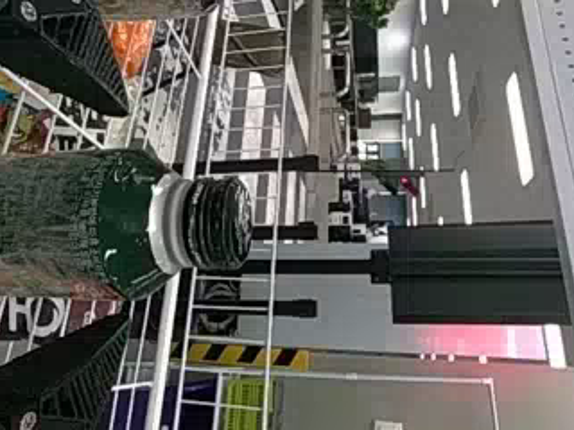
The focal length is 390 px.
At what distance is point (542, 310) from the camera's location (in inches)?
48.65

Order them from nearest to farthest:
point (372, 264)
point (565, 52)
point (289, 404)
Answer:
point (565, 52) < point (372, 264) < point (289, 404)

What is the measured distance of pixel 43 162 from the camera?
153 mm

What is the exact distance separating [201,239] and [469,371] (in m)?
1.98

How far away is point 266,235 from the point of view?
1.64 m

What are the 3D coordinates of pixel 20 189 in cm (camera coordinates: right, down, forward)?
(-10.0, -1.0, 14.5)

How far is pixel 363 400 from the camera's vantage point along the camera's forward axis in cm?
179.6

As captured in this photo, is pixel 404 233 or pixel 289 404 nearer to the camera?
pixel 404 233

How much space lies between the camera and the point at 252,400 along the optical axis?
5.258ft

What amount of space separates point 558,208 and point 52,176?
366 millimetres

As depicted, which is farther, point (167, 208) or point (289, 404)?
point (289, 404)

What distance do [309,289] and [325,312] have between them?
0.482 ft

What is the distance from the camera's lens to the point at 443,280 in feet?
4.14

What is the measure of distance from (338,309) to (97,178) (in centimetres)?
193.6

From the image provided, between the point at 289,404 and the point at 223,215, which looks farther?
the point at 289,404

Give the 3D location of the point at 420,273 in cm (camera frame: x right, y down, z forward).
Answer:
(42.9, 18.8, 125.4)

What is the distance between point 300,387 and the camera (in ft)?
6.17

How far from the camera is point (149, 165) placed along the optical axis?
0.15m

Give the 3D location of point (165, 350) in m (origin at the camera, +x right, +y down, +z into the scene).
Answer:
(-0.110, 0.123, 0.351)

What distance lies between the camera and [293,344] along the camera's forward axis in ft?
6.45

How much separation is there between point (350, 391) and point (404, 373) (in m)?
0.27

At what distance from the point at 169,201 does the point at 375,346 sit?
75.51 inches

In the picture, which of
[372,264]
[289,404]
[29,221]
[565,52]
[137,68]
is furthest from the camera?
[289,404]
